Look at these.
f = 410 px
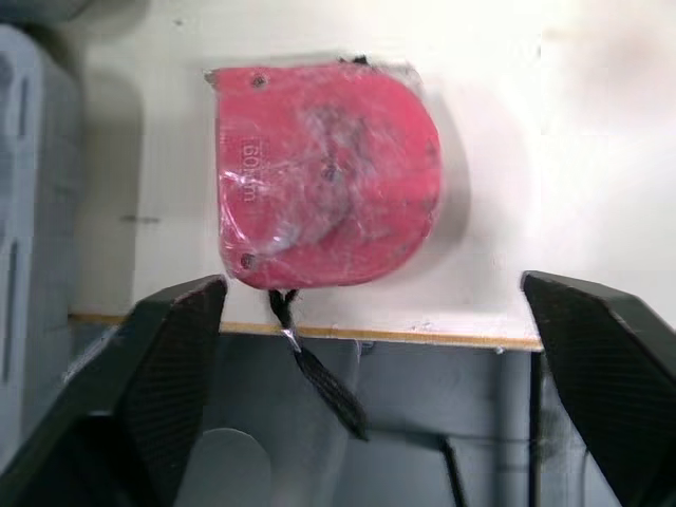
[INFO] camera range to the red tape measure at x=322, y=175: 97 millimetres
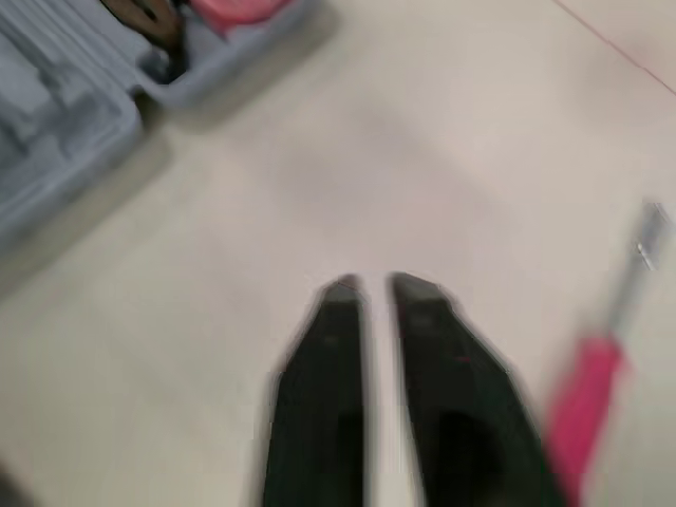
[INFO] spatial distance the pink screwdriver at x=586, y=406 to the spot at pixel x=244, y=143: 200 millimetres
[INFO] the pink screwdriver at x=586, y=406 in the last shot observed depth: 178 millimetres
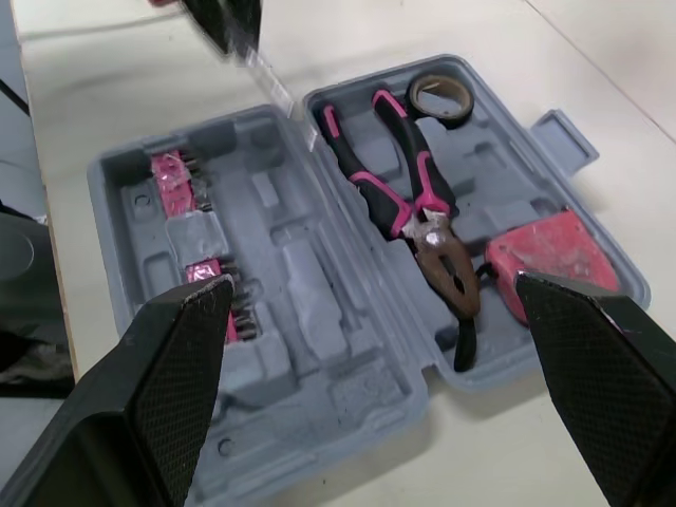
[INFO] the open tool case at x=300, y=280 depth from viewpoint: 210 millimetres
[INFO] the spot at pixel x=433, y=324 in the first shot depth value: 113 millimetres
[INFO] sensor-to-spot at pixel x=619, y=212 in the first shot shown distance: 108 millimetres
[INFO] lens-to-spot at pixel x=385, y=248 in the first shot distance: 98 millimetres
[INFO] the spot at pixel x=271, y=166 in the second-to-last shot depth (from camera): 205 millimetres
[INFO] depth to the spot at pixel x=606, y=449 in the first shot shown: 71 millimetres
